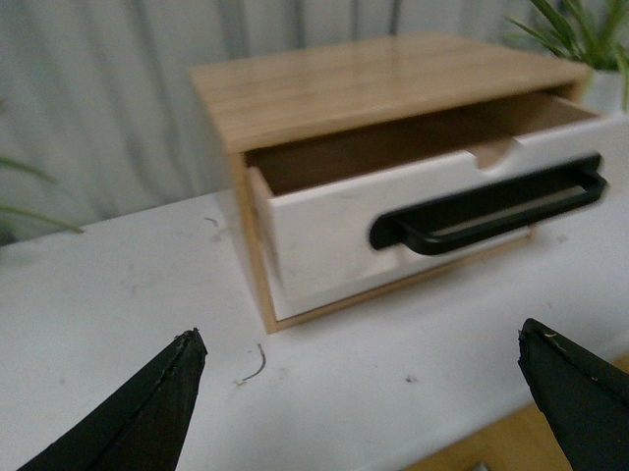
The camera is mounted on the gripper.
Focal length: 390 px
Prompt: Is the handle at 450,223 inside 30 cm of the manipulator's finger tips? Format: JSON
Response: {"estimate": true}

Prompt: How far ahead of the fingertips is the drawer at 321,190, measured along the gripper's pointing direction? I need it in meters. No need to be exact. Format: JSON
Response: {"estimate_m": 0.13}

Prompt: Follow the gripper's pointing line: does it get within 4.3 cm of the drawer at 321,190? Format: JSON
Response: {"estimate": true}

